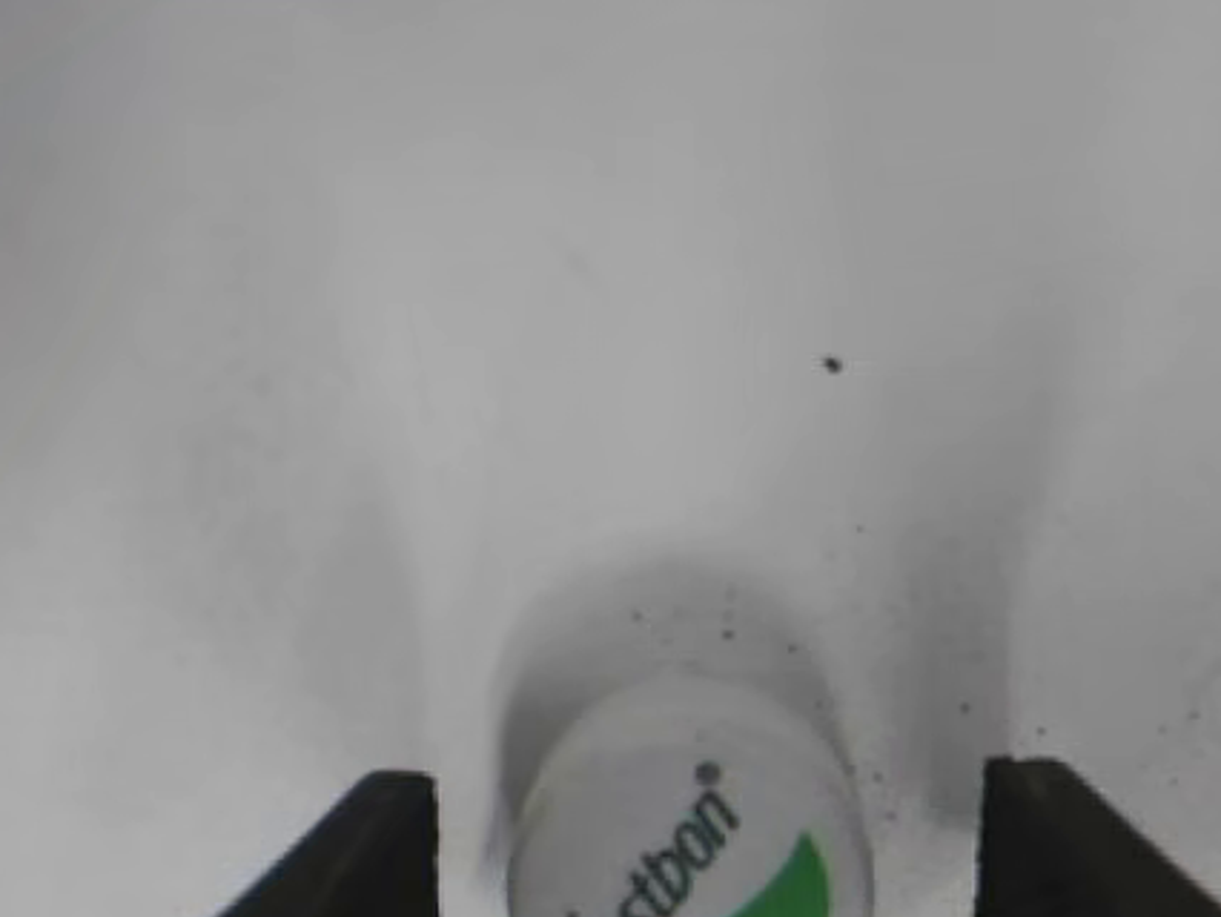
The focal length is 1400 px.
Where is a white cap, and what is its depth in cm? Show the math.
Pixel: (695, 901)
Endpoints: (512, 854), (872, 880)
Apparent span = sqrt((872 - 512)**2 + (880 - 854)**2) = 361 px
True span ~ 2.9 cm
Distance = focal length * true span / apparent span = 1400 * 2.9 / 361 = 11.2 cm
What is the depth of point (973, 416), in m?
0.11
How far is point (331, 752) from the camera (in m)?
0.12
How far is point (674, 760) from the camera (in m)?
0.11
